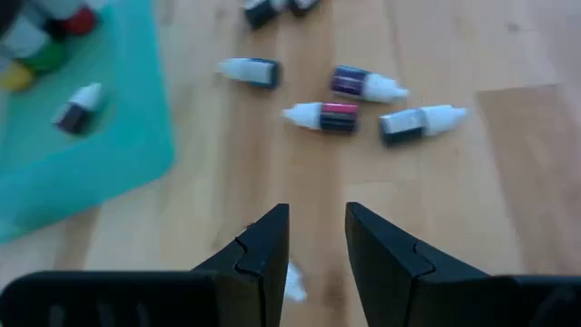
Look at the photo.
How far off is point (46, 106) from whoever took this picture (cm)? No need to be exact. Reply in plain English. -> Approximately 27 centimeters.
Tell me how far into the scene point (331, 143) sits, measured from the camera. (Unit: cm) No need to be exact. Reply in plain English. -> Around 19 centimeters.
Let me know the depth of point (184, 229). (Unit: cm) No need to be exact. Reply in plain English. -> The depth is 19 centimeters.
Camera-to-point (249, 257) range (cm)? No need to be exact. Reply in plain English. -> Approximately 7 centimeters.
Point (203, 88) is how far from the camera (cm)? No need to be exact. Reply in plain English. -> About 24 centimeters from the camera.
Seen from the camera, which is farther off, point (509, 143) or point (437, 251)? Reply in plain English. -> Point (509, 143) sits farther back.
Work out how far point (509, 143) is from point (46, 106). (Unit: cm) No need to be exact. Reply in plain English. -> My estimate is 37 centimeters.
